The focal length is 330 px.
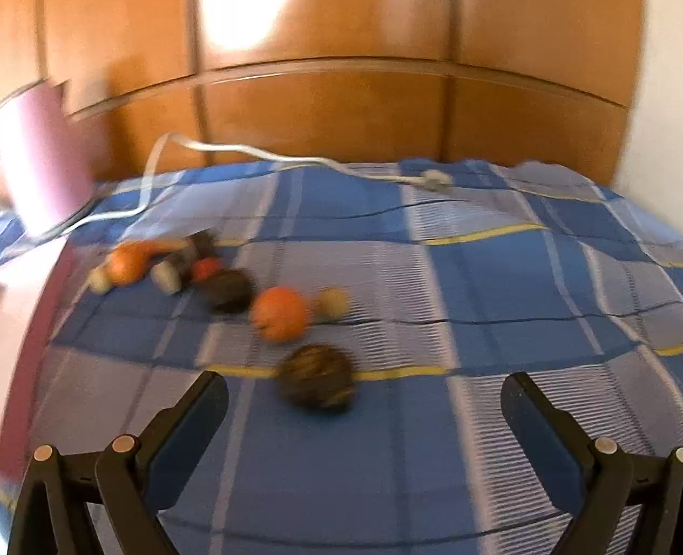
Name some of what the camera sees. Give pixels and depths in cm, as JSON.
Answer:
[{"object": "blue plaid cloth", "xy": [479, 276], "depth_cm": 28.2}]

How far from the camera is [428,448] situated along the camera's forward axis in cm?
16.4

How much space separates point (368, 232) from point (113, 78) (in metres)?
0.536

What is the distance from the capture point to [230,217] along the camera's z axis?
1.224ft

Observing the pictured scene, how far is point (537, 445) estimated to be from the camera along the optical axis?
72 millimetres

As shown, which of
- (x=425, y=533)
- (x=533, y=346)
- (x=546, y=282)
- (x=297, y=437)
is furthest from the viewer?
(x=546, y=282)

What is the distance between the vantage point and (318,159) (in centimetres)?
45.7

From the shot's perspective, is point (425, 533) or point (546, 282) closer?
point (425, 533)

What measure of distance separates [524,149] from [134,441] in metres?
0.613

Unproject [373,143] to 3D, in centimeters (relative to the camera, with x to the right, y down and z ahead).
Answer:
(4.8, -21.1, 49.4)

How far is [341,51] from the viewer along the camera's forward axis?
0.404 m

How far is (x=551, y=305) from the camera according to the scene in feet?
0.817

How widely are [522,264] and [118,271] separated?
0.389 metres

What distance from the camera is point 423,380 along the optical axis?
0.662ft

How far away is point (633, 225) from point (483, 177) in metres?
0.258

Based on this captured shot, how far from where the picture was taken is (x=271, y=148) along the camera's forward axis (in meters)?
0.500

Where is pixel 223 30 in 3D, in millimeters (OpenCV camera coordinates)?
(-187, -371, 377)

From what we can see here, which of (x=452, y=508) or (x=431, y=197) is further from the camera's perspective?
(x=431, y=197)
